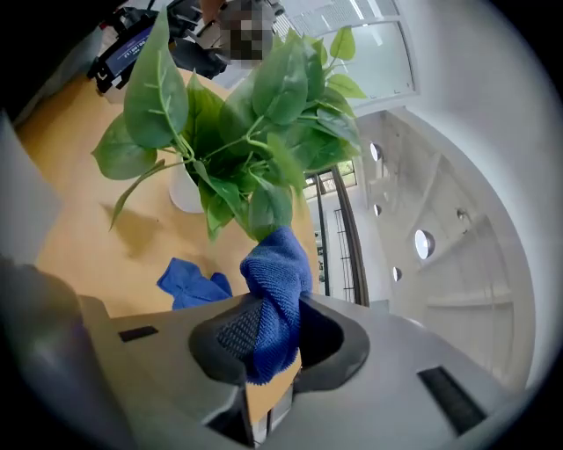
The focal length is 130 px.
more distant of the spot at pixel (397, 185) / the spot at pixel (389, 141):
The spot at pixel (397, 185)
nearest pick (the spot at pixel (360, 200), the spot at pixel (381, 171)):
The spot at pixel (381, 171)
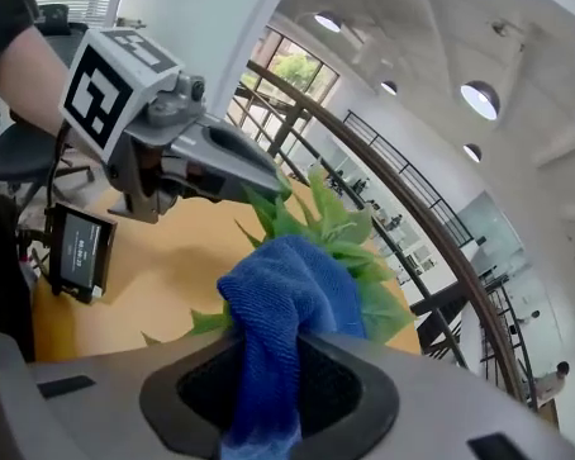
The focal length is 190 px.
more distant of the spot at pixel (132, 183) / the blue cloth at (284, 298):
The spot at pixel (132, 183)
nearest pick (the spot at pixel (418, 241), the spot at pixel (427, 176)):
The spot at pixel (427, 176)
